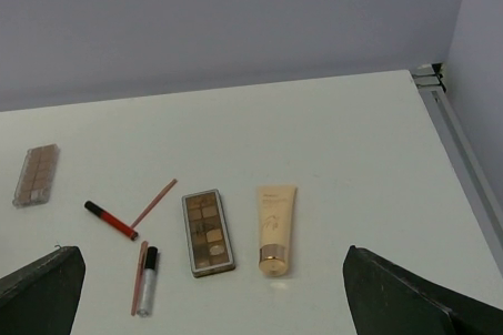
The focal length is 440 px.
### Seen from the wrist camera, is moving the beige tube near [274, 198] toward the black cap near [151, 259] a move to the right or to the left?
left

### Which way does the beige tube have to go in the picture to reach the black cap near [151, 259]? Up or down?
down

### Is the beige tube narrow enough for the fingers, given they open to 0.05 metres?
Yep.

